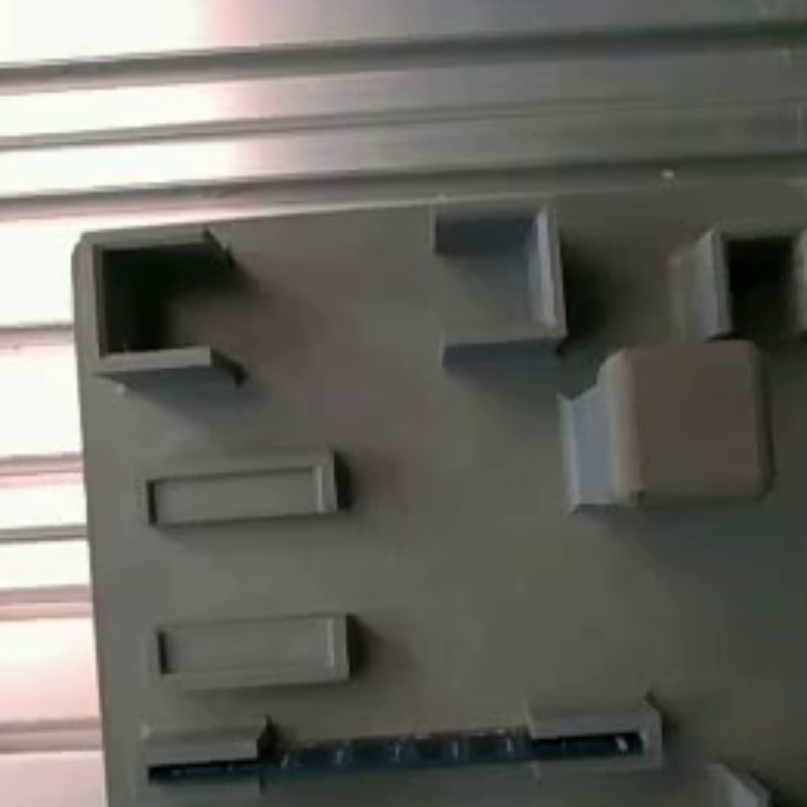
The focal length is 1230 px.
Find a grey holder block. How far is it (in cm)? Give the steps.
Pixel: (672, 428)
Edge pixels: (660, 344), (669, 502)
Size in the image = sqrt((669 - 660)**2 + (502 - 344)**2) = 158 px
True size ~ 2.8 cm
Distance = focal length * true size / size in the image = 1230 * 2.8 / 158 = 21.8 cm
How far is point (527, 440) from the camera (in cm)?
35.9
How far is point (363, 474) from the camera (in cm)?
35.9
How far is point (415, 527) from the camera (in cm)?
35.8
